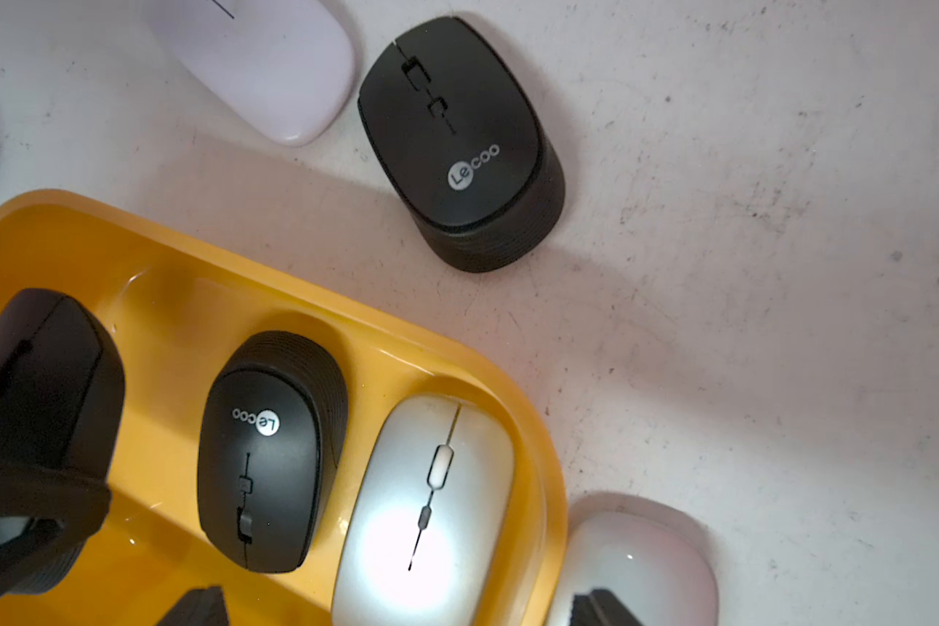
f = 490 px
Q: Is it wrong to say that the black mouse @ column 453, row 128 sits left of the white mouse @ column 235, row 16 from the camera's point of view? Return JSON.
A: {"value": "yes"}
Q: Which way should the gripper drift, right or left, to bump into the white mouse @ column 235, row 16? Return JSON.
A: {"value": "left"}
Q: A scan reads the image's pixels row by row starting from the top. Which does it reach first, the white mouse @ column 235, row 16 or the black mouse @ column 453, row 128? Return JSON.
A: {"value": "the white mouse"}
